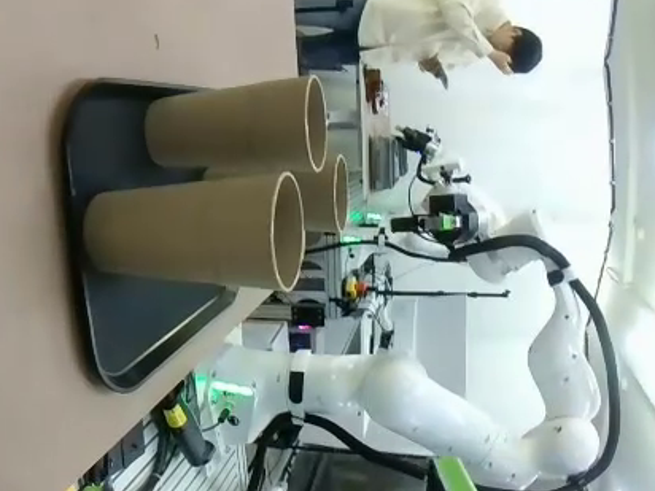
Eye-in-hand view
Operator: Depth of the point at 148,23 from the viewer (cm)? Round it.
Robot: Roughly 53 cm.
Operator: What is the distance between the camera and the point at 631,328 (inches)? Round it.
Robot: Roughly 133 in.
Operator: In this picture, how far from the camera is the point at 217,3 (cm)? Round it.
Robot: Roughly 71 cm.
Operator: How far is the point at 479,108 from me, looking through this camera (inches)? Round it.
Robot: Roughly 126 in.
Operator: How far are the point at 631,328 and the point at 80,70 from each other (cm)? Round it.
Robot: Roughly 375 cm.
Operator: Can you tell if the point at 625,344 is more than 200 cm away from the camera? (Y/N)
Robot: Y.
